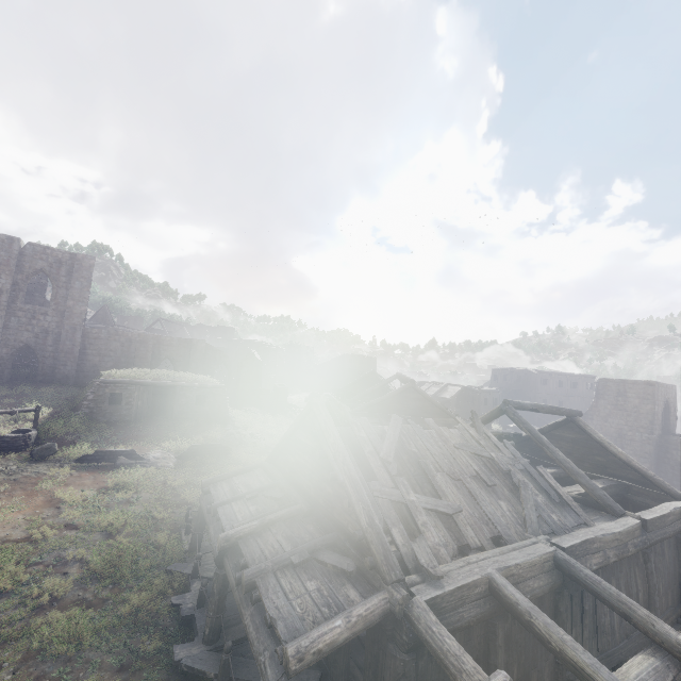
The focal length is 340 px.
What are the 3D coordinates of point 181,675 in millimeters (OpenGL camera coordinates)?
(-3891, -8185, -8328)

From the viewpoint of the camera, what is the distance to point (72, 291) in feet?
91.5

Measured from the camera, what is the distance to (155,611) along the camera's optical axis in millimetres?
9984

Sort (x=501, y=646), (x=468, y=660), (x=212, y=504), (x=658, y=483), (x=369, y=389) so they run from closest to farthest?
(x=468, y=660), (x=501, y=646), (x=212, y=504), (x=658, y=483), (x=369, y=389)

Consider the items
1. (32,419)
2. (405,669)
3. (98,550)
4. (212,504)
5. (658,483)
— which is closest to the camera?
(405,669)

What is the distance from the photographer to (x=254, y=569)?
7.65m

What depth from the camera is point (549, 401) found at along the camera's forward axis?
4572 cm

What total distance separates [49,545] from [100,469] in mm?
5989

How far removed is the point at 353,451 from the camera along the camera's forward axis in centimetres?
974

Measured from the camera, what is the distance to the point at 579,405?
46.2 metres

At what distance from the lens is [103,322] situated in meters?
54.6

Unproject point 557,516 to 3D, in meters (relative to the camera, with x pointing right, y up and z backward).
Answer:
(6.45, -5.25, -10.15)

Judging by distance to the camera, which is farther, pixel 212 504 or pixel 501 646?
pixel 212 504

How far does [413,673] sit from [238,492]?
7.66 m

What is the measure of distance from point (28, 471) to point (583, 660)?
2143 centimetres

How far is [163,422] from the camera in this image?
24.2 m

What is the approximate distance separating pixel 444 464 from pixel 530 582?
3385 mm

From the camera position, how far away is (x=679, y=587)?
11492 millimetres

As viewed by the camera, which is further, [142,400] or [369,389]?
[369,389]

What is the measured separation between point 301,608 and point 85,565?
9.32 m

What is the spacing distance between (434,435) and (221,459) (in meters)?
14.7

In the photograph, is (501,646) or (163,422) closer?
(501,646)

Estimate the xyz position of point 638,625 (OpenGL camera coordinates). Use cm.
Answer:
(600, -572, -684)
